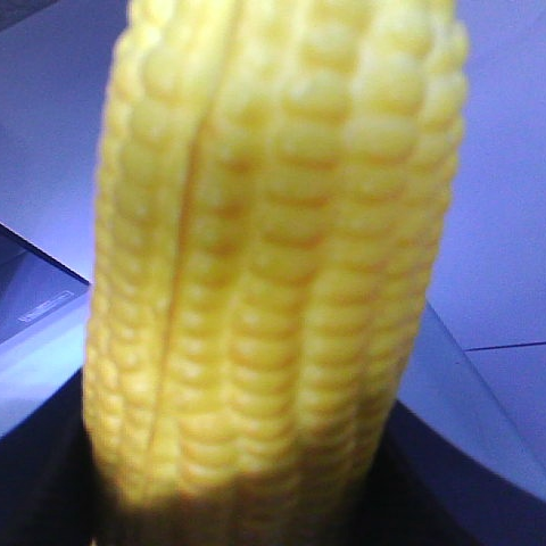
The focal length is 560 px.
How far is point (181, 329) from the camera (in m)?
0.07
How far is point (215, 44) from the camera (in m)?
0.06
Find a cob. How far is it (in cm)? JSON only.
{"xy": [282, 139], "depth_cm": 6.4}
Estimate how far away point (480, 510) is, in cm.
6.6
